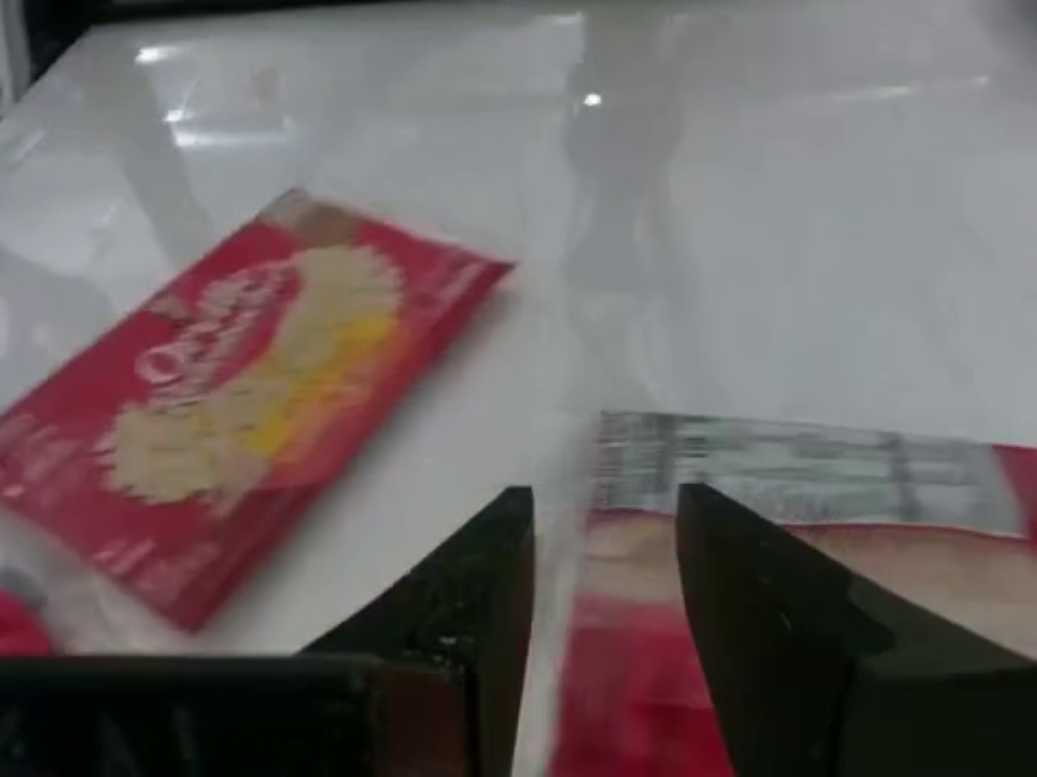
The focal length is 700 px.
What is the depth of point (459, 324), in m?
0.24
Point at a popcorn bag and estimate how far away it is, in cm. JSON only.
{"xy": [173, 445], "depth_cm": 20.4}
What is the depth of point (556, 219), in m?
0.28
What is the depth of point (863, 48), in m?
0.36
